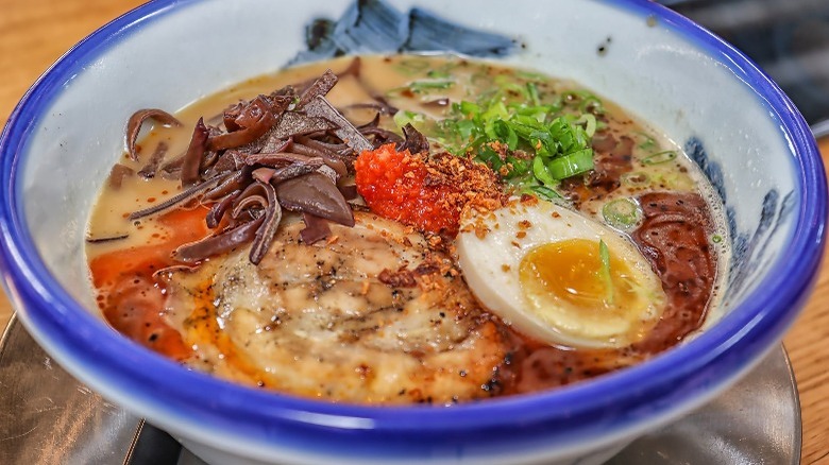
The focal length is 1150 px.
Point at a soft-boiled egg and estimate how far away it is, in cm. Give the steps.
Position in the image: (558, 275)
Opposite edges: (458, 235), (658, 315)
Size in pixels = sqrt((658 - 458)^2 + (315 - 235)^2) = 215 px
True size ≈ 5.3 cm
Distance from the camera = focal length * true size / size in pixels = 1150 * 5.3 / 215 = 28.3 cm
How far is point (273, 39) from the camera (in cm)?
37.9
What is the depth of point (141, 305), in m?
0.280
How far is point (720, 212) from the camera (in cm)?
31.4
